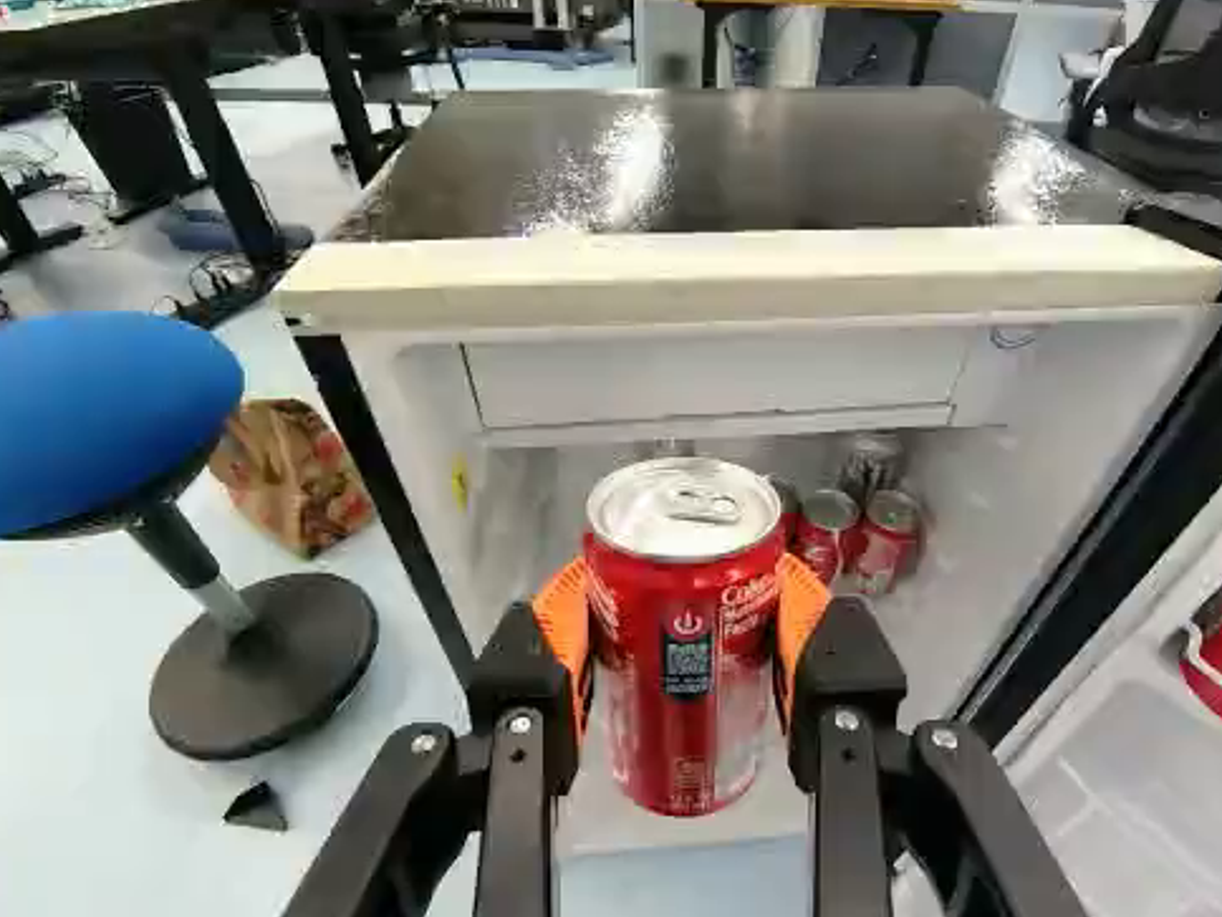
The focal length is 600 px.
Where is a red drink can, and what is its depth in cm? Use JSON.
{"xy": [685, 718], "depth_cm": 15.9}
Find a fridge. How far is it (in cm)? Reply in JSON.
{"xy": [753, 284], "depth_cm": 26.1}
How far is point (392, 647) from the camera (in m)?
1.002
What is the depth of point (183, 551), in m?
0.712
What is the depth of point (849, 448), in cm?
59.1
